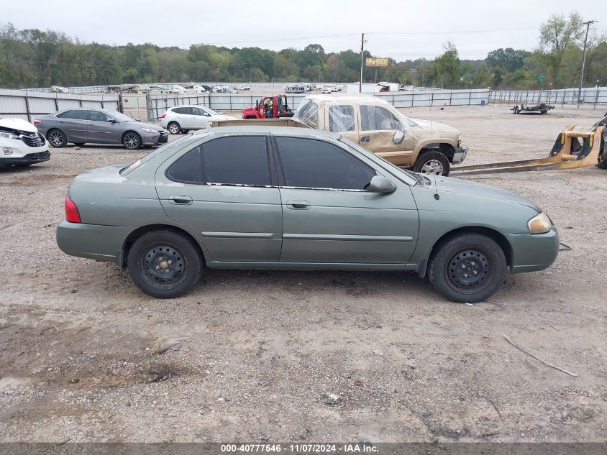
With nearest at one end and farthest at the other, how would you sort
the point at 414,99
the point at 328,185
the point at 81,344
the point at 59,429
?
the point at 59,429, the point at 81,344, the point at 328,185, the point at 414,99

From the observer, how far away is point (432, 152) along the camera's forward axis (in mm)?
10190

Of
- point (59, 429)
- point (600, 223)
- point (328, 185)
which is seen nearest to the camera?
point (59, 429)

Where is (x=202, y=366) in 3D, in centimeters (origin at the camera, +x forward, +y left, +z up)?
(357, 75, -104)

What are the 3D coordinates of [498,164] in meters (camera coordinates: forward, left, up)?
(11.18, -4.56, 1.46)

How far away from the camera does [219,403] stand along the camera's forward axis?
3.15 metres

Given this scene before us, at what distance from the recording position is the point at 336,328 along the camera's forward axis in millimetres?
4176

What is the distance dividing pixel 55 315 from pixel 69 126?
1436cm

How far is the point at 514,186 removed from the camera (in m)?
10.4

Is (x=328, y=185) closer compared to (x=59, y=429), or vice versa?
(x=59, y=429)

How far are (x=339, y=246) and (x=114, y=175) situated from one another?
230 cm

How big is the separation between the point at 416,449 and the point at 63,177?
35.4 ft

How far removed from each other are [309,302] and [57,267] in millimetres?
3032

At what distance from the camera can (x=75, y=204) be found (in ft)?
14.7

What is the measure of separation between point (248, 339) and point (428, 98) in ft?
164

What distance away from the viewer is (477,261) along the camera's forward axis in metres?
4.65

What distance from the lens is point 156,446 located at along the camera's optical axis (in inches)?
109

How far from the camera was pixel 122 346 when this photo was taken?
3837 mm

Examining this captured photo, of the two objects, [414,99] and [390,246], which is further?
[414,99]

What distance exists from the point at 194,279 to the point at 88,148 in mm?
14775

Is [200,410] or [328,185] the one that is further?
[328,185]

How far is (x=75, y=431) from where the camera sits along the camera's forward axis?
2.87 meters

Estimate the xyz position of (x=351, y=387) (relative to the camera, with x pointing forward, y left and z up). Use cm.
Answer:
(335, -33, -112)
